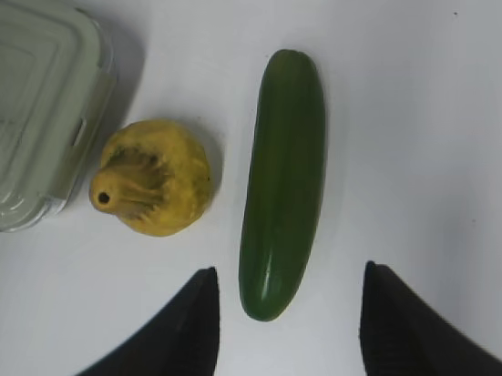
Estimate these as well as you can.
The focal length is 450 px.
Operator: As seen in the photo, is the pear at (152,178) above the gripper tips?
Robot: Yep.
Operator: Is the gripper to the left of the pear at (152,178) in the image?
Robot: Nope.
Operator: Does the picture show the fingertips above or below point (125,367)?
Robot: Above.
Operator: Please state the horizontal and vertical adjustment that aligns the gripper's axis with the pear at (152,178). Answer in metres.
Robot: Left 0.077 m / down 0.022 m.
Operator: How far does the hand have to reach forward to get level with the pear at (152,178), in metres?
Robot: 0.144 m.
